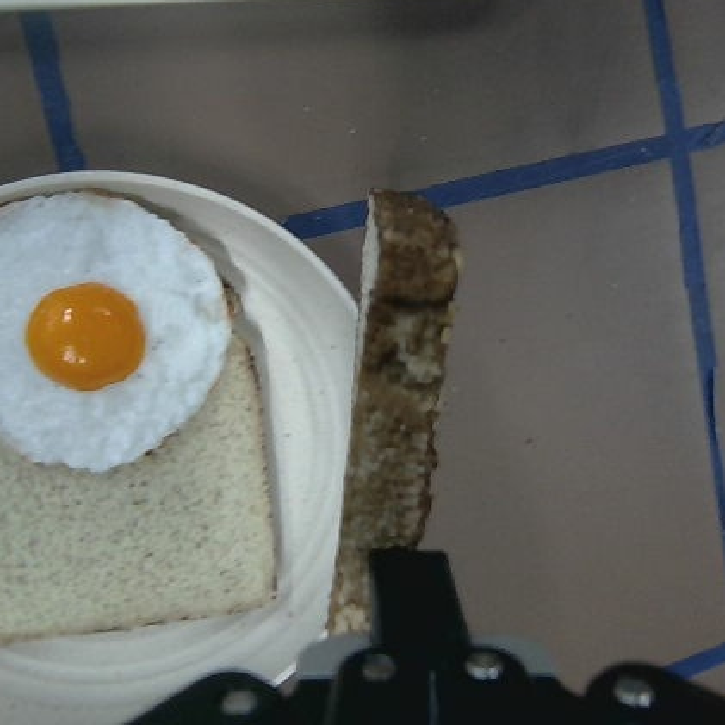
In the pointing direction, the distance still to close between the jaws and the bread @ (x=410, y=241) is 0.6 cm.
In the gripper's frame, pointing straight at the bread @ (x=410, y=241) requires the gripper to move up.
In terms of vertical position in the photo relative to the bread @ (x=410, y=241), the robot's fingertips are further down.
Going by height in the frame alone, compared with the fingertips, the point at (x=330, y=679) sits lower.
